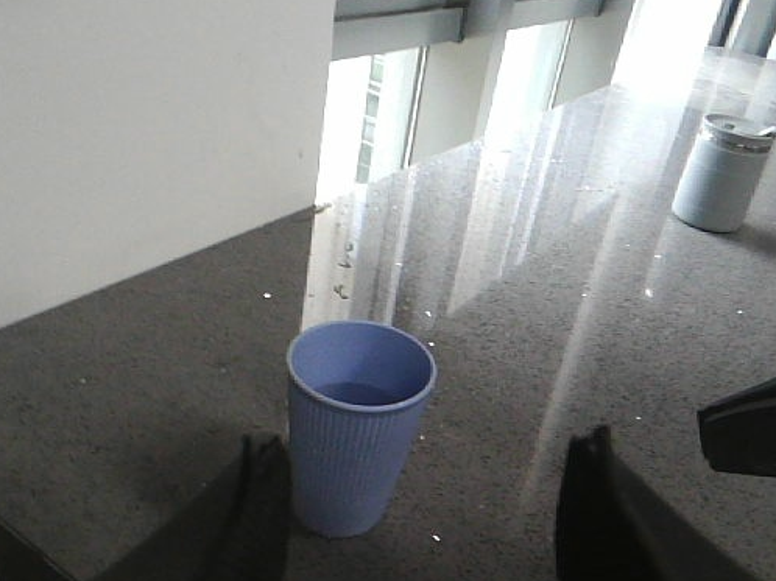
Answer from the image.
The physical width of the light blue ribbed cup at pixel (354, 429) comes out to 2.8 inches.
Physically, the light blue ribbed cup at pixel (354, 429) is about 4.8 inches in length.
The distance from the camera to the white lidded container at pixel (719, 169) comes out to 36.7 inches.
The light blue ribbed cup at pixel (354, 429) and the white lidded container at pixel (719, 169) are 27.4 inches apart.
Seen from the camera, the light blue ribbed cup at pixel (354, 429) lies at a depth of 15.4 inches.
